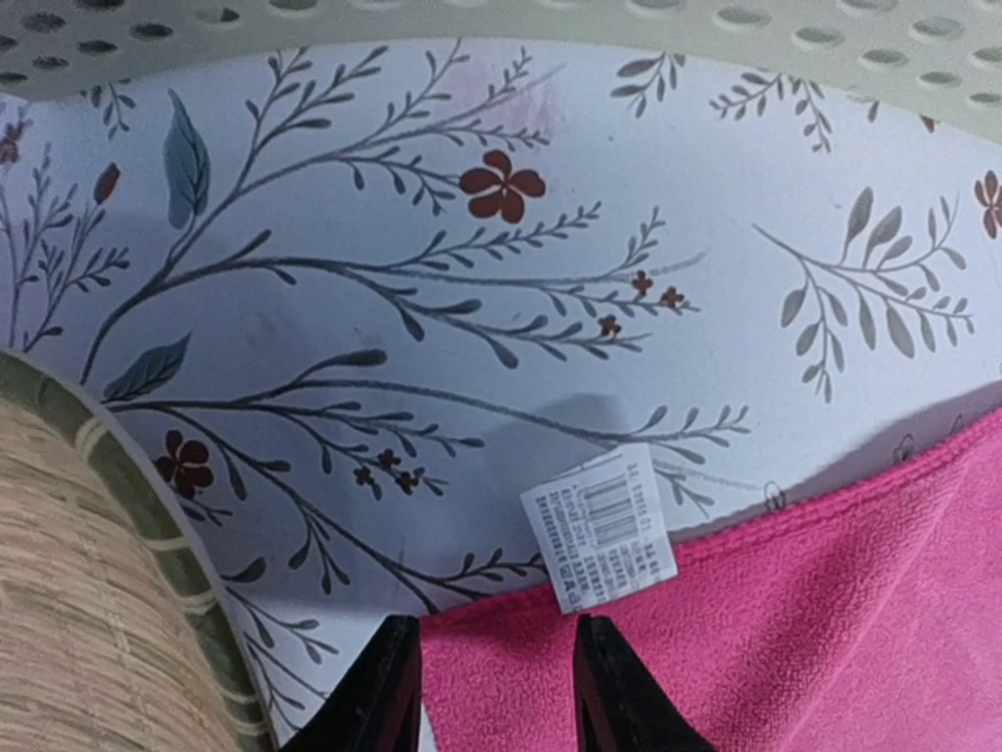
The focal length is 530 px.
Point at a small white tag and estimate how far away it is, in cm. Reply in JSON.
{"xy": [597, 517], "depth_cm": 10.3}
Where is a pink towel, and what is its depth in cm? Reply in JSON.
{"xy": [833, 622], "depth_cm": 9.4}
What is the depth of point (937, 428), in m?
0.099
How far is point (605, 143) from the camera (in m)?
0.094
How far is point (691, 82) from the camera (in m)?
0.092
